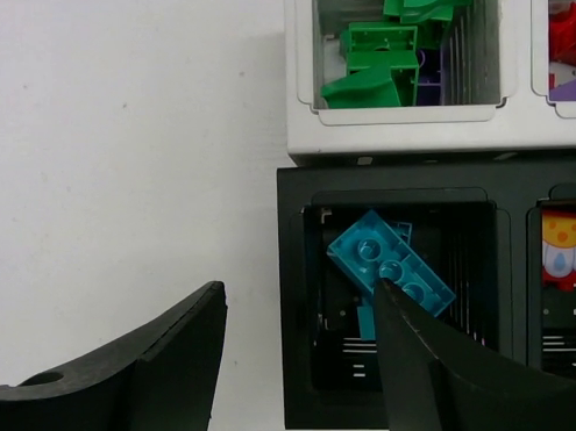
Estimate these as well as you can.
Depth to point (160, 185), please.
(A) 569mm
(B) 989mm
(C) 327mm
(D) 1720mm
C
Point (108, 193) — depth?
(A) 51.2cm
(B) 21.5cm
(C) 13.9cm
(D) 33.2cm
D
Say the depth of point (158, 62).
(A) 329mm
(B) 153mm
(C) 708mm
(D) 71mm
A
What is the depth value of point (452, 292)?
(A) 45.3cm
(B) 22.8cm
B
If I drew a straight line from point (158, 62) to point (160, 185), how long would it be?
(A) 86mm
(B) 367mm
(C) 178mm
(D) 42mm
A
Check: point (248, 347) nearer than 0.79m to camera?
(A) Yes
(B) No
A
